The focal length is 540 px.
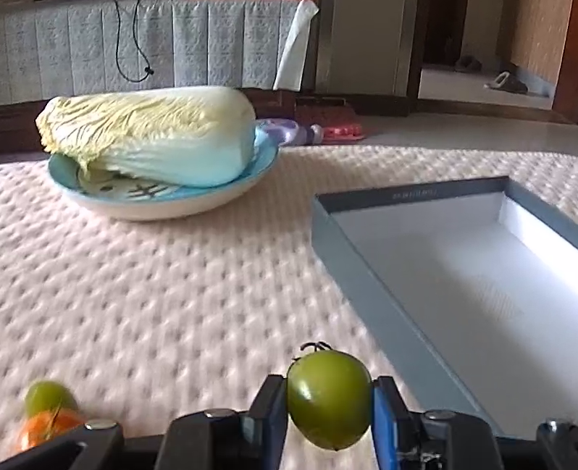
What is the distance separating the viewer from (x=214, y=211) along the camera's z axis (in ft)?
1.424

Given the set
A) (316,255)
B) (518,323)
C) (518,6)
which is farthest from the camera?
(518,6)

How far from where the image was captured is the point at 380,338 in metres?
0.295

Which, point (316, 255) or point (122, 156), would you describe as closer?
point (316, 255)

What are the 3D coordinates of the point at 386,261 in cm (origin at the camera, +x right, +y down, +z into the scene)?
(6.7, 1.8, 36.9)

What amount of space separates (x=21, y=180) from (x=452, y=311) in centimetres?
40.0

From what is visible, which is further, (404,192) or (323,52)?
(323,52)

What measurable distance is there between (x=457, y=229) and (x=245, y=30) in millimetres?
1411

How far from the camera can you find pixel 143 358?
0.285m

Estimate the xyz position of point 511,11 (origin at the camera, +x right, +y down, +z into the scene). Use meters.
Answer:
(1.424, -1.482, 3.112)

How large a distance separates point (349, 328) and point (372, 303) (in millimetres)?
28

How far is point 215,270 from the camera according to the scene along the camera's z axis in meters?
0.362

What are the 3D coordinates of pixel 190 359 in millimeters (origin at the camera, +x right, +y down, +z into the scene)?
(-54, 67, 286)

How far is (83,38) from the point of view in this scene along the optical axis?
5.201ft

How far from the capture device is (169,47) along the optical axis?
1638 mm

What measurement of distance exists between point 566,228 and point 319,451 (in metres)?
0.249

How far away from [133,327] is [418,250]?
20.5 centimetres

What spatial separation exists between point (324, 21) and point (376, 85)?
36.2 cm

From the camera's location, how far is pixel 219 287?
347 mm

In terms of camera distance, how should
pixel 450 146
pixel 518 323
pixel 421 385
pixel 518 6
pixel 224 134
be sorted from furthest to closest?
pixel 518 6 → pixel 450 146 → pixel 224 134 → pixel 518 323 → pixel 421 385

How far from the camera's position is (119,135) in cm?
42.6

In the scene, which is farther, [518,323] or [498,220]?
[498,220]

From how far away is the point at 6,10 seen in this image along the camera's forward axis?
1.591 metres
